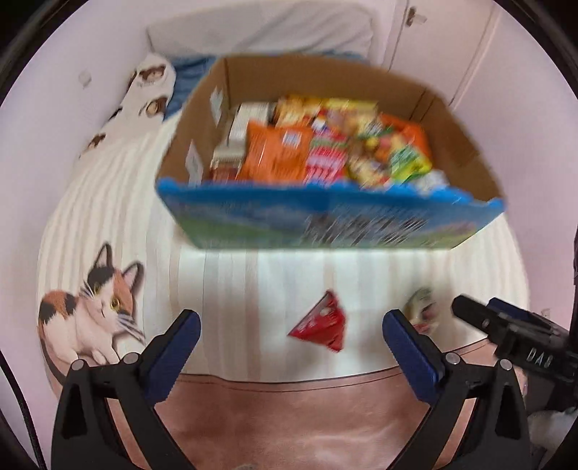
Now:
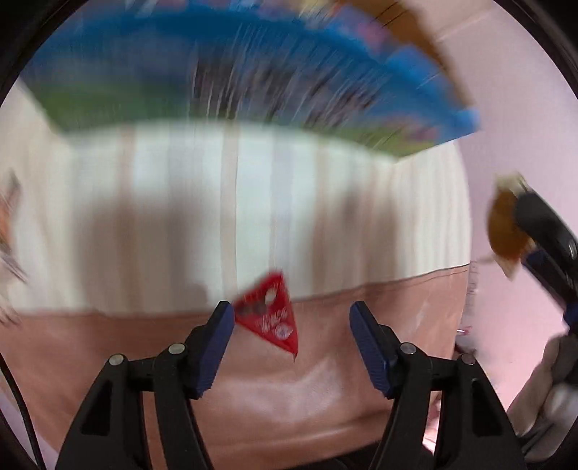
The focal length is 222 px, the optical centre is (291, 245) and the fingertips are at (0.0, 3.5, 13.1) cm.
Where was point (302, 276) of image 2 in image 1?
[381, 353]
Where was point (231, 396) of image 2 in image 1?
[316, 447]
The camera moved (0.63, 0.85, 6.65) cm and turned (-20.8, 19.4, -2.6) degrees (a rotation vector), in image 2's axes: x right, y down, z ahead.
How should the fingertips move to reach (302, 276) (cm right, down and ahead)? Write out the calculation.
Match in image 1: (381, 353)
Lens distortion: too large to triangulate
Estimated depth ~ 17.5 cm
Right of the camera = (x - centre x) * depth / focal length = (302 - 291) * 17.5 / 222 = 0.9 cm
Down from the camera = (y - centre y) * depth / focal length = (276 - 245) * 17.5 / 222 = 2.4 cm
Offset = (right, down, depth) - fingertips = (0.9, 2.4, 17.5) - (0.0, 3.5, 13.1) = (0.9, -1.1, 4.4) cm
Between the fingers? no
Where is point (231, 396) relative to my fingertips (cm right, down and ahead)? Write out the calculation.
Match in image 1: (316, 447)
Lens distortion: too large to triangulate
Estimated depth ~ 16.9 cm
Right of the camera ~ -5.7 cm
Down from the camera ~ 14.3 cm
Offset = (right, down, depth) - fingertips = (-5.7, 14.3, 16.9) - (0.0, 3.5, 13.1) = (-5.7, 10.8, 3.8) cm
Between the fingers? no
